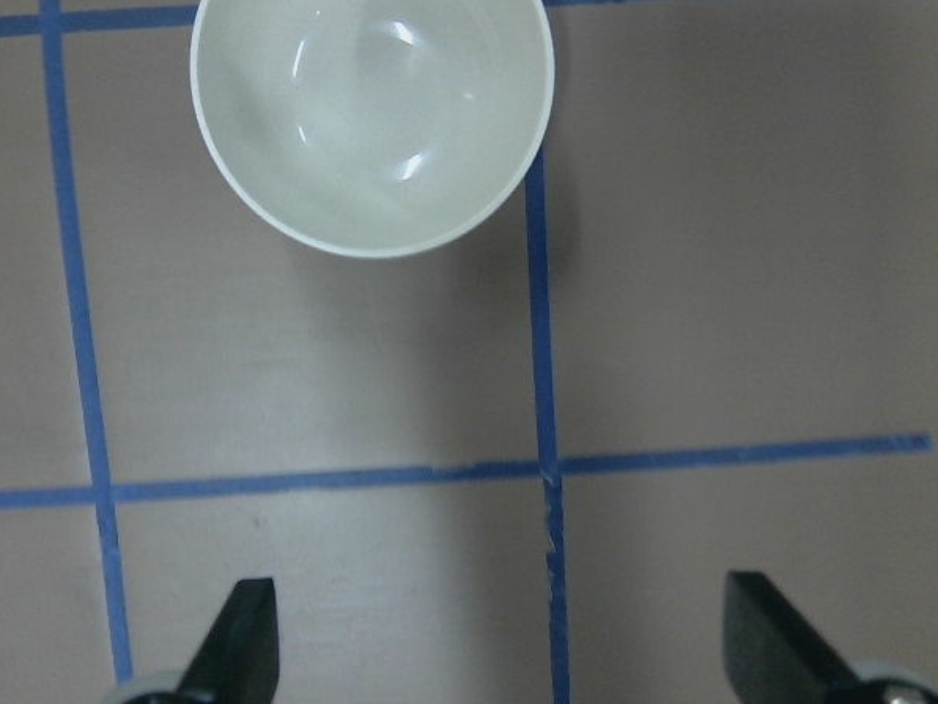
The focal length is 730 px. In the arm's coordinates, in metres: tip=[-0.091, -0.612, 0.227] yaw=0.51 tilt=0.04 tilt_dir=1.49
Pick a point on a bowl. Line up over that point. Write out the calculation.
Bowl: pixel (373, 82)
Where the gripper would land: (455, 402)
Offset right in the image ≈ -0.037 m
Offset up in the image ≈ 0.166 m
Image right, in the arm's axes = (cos(yaw), sin(yaw)) = (cos(0.51), sin(0.51)) = (0.873, 0.488)
Image up, in the arm's axes = (-sin(yaw), cos(yaw)) = (-0.488, 0.873)
Move = offset right × image right + offset up × image up = -0.037 × (0.873, 0.488) + 0.166 × (-0.488, 0.873) = (-0.113, 0.127) m
Target = tip + move = (-0.091, -0.612) + (-0.113, 0.127) = (-0.204, -0.485) m
Length of the move = √((-0.113)² + 0.127²) = 0.170 m
Lined up already (within 0.02 m)? 0.170 ≥ 0.02, so no
